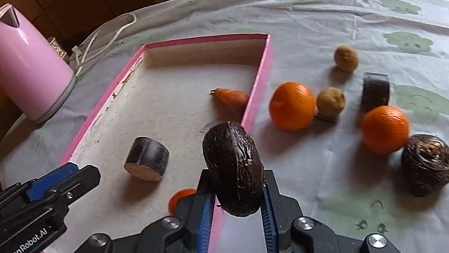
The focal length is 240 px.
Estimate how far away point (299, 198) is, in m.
0.163
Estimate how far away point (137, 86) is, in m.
0.311
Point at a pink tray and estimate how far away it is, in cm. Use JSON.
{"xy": [261, 75], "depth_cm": 22.4}
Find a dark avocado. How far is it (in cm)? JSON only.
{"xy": [234, 168], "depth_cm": 9.6}
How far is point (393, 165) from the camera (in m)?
0.154
